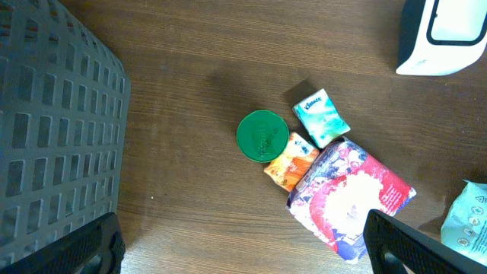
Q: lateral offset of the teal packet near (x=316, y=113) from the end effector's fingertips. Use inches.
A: 4.1 inches right to line up with the teal packet near (x=316, y=113).
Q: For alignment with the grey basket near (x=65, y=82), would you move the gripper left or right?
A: Pretty sure it's left.
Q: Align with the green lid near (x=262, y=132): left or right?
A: Right, judging by the image.
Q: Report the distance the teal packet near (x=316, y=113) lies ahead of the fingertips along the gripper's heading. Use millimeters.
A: Something like 268 millimeters.
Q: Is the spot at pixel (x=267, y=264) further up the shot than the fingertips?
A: No.
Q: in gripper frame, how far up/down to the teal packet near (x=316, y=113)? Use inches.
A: For the arm to point straight at the teal packet near (x=316, y=113), its up/down shift in gripper coordinates is 2.2 inches down.
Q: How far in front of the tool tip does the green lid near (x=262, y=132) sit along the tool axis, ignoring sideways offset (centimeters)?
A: 21.1 centimeters more.
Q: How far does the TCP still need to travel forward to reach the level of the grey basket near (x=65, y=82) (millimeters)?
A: Roughly 166 millimeters ahead of the tips.
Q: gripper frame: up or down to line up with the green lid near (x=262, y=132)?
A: In the gripper's frame, the vertical direction toward the green lid near (x=262, y=132) is down.
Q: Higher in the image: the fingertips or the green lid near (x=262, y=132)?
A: In the image, the green lid near (x=262, y=132) appears higher than the fingertips.
